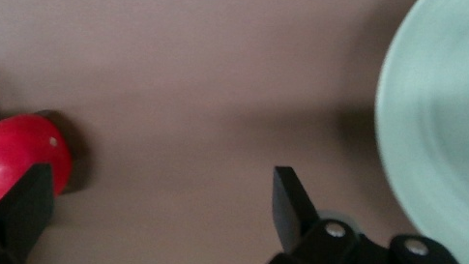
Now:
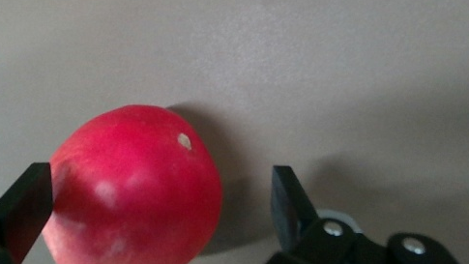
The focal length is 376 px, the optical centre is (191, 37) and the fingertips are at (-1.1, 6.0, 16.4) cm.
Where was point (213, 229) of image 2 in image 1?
[64, 184]
